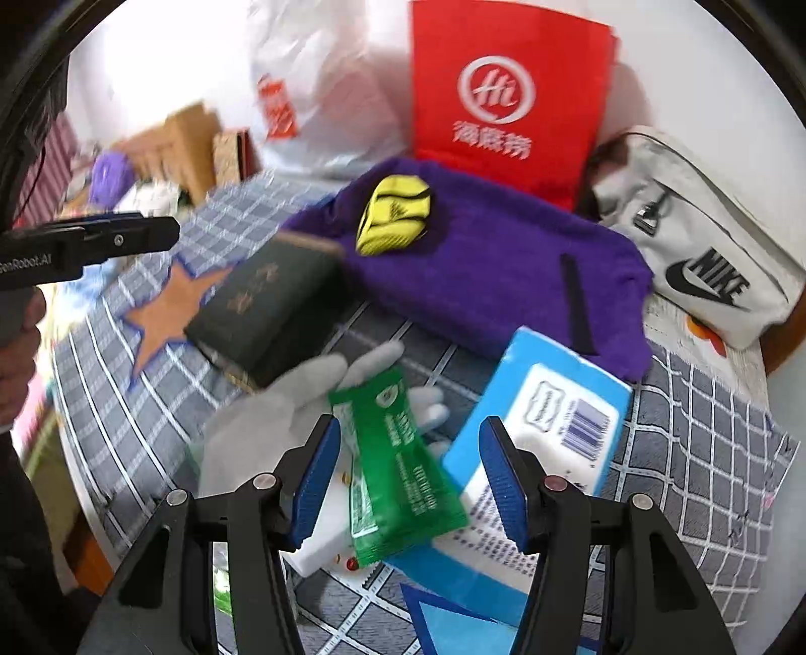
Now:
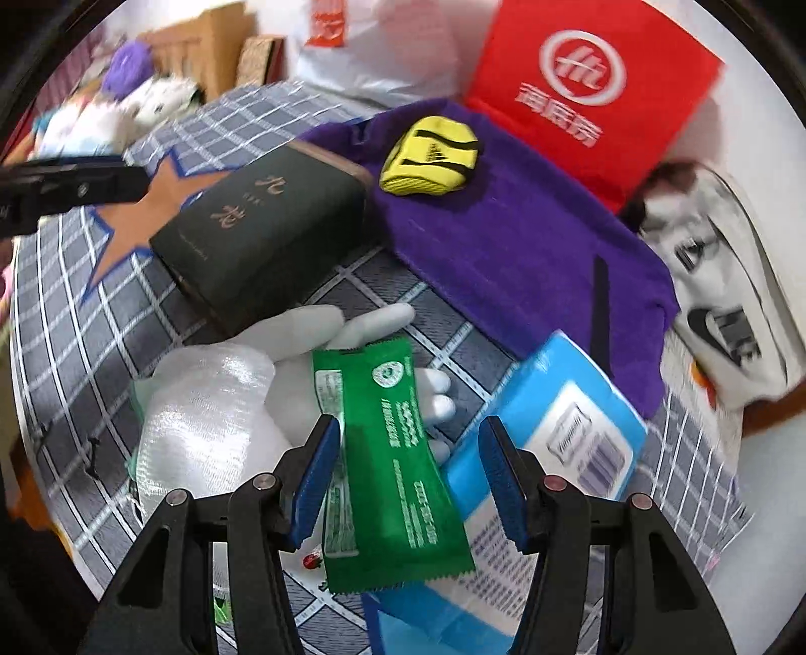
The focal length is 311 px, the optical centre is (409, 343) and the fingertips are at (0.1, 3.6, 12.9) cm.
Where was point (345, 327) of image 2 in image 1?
[349, 369]
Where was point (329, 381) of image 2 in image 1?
[343, 412]
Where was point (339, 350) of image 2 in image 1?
[348, 388]
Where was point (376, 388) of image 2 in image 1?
[379, 409]
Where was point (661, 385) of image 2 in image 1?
[649, 348]
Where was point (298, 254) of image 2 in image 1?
[301, 322]
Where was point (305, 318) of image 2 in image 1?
[315, 367]
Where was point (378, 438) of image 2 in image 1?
[384, 444]
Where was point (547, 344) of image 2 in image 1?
[512, 340]
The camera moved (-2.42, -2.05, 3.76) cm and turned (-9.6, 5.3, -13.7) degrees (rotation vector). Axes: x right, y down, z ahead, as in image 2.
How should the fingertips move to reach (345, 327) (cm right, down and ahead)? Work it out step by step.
Same point in image 1: (349, 369)
Lens distortion: small
Without the rotation = (349, 369) rotated by (9.6, -5.3, 13.7) degrees = (320, 298)
Shift in y = 298 - 327 = -29 px
Pixels from centre = 298 - 343 = -45 px
Depth = (focal length * move down - pixels from centre * move ahead) / shift = (311 * (-2.05) - (-45) * 3.76) / (-29) = (-637.55 - (-169.2)) / (-29) = -468.35 / (-29) = 16.2 cm
Right of the camera = (x - centre x) * depth / focal length = (345 - 409) * 16.2 / 311 = -3.3 cm
Down from the camera = (y - centre y) * depth / focal length = (327 - 343) * 16.2 / 311 = -0.8 cm
From the fingertips = (right, down, depth) - fingertips = (-3.3, -0.8, 16.2) - (0.1, 3.6, 12.9) = (-3.4, -4.4, 3.3) cm
If I closed now, would that point be between the fingertips? no
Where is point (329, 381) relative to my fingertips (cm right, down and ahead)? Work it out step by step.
Same point in image 1: (343, 412)
Lens distortion: small
Without the rotation = (343, 412) rotated by (9.6, -5.3, 13.7) degrees = (305, 339)
Shift in y = 339 - 381 = -42 px
Pixels from centre = 339 - 343 = -4 px
Depth = (focal length * move down - pixels from centre * move ahead) / shift = (311 * (-2.05) - (-4) * 3.76) / (-42) = (-637.55 - (-15.04)) / (-42) = -622.51 / (-42) = 14.8 cm
Right of the camera = (x - centre x) * depth / focal length = (329 - 409) * 14.8 / 311 = -3.8 cm
Down from the camera = (y - centre y) * depth / focal length = (381 - 343) * 14.8 / 311 = 1.8 cm
From the fingertips = (right, down, depth) - fingertips = (-3.8, 1.8, 14.8) - (0.1, 3.6, 12.9) = (-3.9, -1.8, 1.9) cm
If I closed now, would that point be between the fingertips? no
